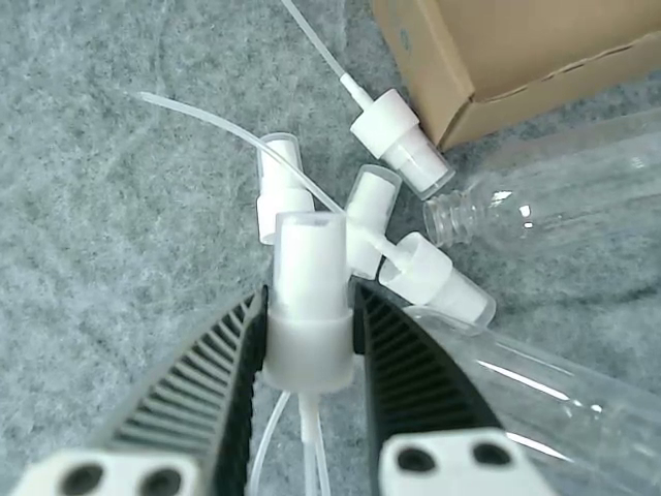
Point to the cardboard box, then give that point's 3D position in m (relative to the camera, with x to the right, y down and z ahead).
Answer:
[496, 62], at (0.065, -0.075, 0.183)

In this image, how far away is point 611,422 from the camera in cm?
16.7

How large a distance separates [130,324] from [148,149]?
7.0cm

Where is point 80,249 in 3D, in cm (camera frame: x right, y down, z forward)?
(-10.0, -0.2, 18.7)

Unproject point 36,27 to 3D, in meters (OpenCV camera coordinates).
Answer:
(-0.123, -0.095, 0.195)

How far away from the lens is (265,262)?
0.594ft

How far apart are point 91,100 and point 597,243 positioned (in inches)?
8.09

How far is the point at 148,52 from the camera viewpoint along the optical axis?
0.19m

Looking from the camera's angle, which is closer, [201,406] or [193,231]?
[201,406]

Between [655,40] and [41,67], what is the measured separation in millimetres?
227

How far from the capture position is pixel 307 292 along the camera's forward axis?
0.408ft

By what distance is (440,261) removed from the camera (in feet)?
0.52

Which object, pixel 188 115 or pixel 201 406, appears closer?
pixel 201 406

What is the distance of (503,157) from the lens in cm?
17.7

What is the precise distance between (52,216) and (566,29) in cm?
21.6

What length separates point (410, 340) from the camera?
111 mm

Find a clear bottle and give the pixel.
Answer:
(558, 191)

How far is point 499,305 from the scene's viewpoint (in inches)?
6.82
